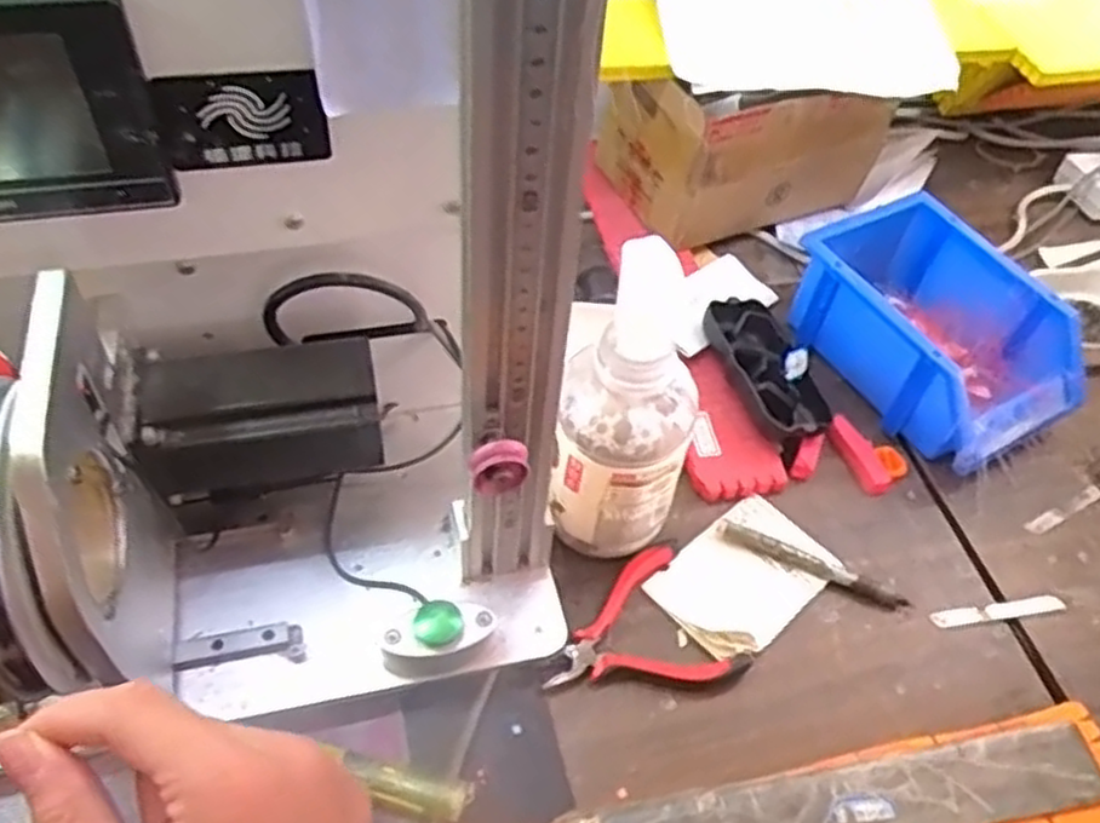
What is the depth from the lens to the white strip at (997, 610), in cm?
53.0
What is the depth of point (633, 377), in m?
0.438
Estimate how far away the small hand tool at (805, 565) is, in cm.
53.3
